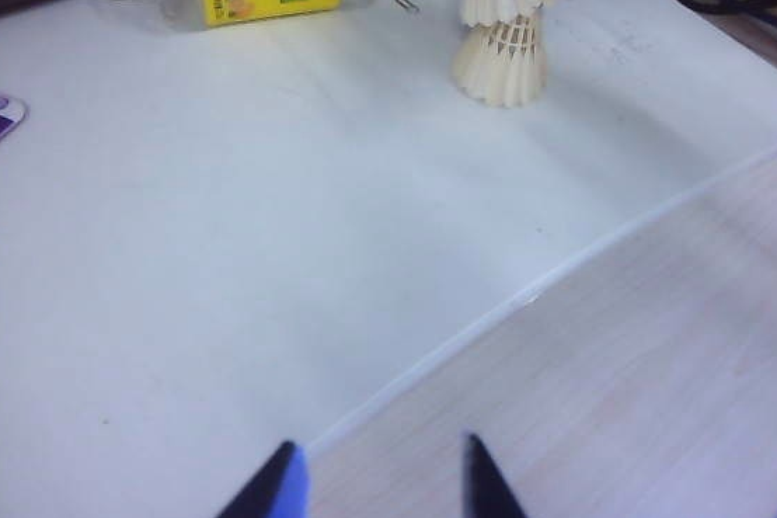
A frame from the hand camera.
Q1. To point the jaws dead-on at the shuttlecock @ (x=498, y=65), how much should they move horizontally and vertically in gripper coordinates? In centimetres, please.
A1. 3.7 centimetres to the right and 3.3 centimetres down

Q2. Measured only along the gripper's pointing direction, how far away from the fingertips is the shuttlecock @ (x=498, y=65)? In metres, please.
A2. 0.305 metres

